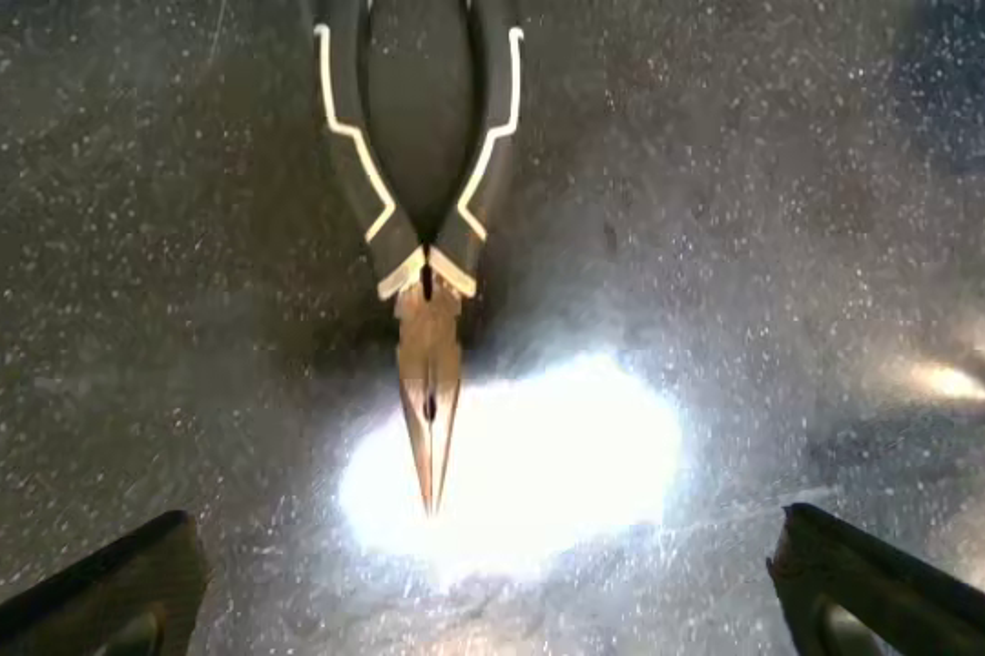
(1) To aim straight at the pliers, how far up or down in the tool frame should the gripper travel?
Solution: Offset is 0.5 in up.
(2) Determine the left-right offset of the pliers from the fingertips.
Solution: Something like 0.8 in left.
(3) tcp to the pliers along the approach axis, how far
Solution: 3.4 in or so.
